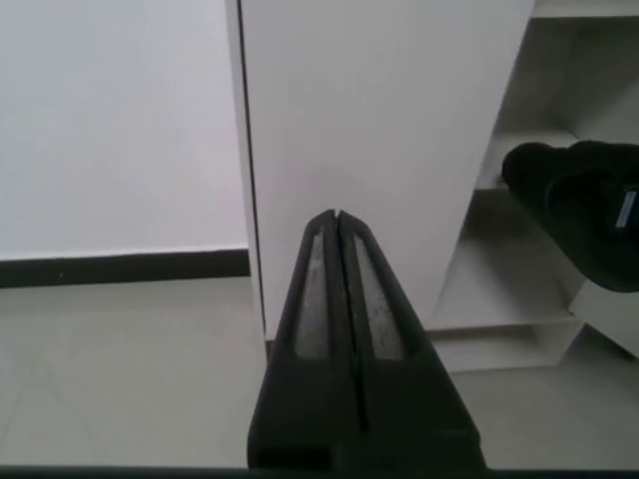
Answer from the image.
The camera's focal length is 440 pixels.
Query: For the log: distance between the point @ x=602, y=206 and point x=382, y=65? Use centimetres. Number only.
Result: 22.1
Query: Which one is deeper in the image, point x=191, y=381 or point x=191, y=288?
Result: point x=191, y=288
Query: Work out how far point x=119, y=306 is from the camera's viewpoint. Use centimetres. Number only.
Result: 70.4
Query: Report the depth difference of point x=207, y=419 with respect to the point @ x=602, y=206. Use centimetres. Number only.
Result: 21.8
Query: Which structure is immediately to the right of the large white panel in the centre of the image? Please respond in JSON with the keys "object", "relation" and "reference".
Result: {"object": "white shelves", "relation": "next to", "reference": "white panel"}
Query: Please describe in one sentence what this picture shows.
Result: The picture shows a dark gripper in the foreground pointing towards a white panel and white shelving that stand on a light floor, with a black object at the right edge and a white wall with a dark baseboard on the left.
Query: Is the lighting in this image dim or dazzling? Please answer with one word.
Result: Dim
